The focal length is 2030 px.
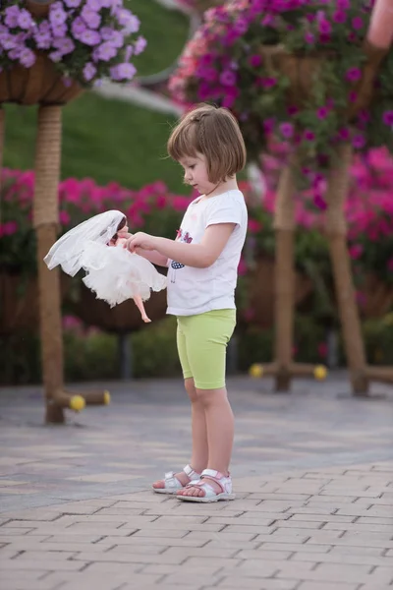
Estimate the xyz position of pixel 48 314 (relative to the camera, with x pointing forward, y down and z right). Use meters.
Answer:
(11.24, 0.11, -0.82)

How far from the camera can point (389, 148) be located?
13462 mm

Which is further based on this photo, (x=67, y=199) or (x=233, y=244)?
(x=67, y=199)

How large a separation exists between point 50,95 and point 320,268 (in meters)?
5.92

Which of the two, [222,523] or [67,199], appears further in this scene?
[67,199]

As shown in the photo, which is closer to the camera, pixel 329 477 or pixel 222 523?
pixel 222 523

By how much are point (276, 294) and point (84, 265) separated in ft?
22.2

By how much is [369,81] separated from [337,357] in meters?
6.17

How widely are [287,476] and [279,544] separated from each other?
7.15 feet

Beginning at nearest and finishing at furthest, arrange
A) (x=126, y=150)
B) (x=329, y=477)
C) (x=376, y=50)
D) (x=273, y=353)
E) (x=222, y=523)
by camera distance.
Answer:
(x=222, y=523) → (x=329, y=477) → (x=376, y=50) → (x=273, y=353) → (x=126, y=150)

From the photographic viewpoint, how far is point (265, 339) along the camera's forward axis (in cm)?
1809

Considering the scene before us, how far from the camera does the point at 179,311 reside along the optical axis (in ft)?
24.8

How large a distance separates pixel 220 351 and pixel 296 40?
5.39 meters

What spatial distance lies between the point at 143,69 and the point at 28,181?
1029cm

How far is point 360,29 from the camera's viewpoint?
1263 cm

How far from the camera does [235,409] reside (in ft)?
42.6

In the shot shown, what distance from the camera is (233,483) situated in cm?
810

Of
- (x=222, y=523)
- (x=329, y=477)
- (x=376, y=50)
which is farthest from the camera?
(x=376, y=50)

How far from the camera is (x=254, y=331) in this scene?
1798 centimetres

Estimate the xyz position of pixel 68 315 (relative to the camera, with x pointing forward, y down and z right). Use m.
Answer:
(16.41, 0.16, -1.04)

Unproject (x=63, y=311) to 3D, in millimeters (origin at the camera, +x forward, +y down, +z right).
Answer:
(15670, 125, -1027)

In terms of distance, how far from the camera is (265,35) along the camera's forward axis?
13.0 m

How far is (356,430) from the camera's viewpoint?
11153 millimetres
